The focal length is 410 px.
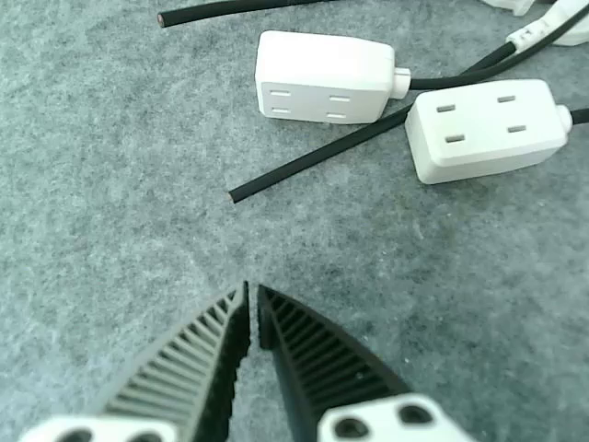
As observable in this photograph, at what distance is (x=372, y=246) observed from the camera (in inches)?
6.10

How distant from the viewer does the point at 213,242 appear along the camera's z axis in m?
0.160

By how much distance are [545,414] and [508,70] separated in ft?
0.429

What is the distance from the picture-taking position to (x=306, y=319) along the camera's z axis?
0.356 feet

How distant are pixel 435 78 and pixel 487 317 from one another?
9.3 centimetres

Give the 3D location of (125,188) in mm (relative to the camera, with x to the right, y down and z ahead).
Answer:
(-68, -13, 169)

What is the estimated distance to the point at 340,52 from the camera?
0.477ft

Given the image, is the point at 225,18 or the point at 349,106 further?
the point at 225,18

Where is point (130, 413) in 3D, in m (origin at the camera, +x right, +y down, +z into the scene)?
(-0.031, 0.036, 0.078)

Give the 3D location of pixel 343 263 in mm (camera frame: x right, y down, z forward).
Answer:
(19, 16, 154)

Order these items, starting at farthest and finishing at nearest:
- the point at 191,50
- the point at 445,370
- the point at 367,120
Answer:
the point at 191,50, the point at 367,120, the point at 445,370

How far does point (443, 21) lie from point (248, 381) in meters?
0.167

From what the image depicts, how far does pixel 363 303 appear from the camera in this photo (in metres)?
0.149

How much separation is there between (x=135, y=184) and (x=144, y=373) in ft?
0.325

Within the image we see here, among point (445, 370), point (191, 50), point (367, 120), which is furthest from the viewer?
point (191, 50)

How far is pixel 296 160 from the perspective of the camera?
0.166 m

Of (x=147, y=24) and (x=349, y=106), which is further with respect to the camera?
(x=147, y=24)

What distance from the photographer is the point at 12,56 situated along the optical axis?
0.193 metres

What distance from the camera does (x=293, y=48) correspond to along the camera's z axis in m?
0.146

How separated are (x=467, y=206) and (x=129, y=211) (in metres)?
0.131

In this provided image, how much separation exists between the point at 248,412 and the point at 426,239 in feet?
0.287

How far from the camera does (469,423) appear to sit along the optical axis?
136 millimetres
